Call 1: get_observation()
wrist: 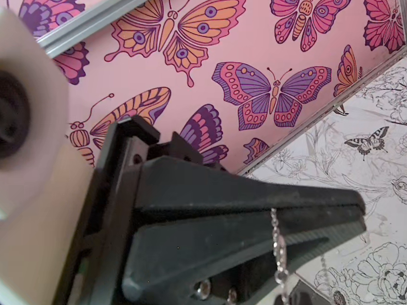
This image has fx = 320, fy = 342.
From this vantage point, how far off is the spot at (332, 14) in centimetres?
I'd estimate 67.0 centimeters.

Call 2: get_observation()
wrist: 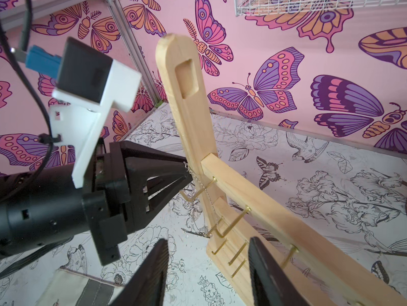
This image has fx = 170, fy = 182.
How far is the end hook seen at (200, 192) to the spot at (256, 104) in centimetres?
It comes to 44.5 centimeters.

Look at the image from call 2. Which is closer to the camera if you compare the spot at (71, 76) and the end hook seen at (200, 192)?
The spot at (71, 76), it seems.

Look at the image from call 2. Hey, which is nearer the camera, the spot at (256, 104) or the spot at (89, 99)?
That's the spot at (89, 99).

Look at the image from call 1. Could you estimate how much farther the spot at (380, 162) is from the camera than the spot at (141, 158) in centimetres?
Roughly 37.4 centimeters.

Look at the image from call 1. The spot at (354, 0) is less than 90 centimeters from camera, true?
Yes.

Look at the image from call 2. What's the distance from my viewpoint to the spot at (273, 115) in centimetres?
Looks like 54.6 centimeters.

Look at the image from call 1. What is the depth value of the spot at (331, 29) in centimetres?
That's 68.6 centimeters.

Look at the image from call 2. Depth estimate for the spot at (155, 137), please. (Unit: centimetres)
It's 63.3 centimeters away.

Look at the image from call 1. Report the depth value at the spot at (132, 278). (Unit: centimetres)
Approximately 10.8 centimeters.

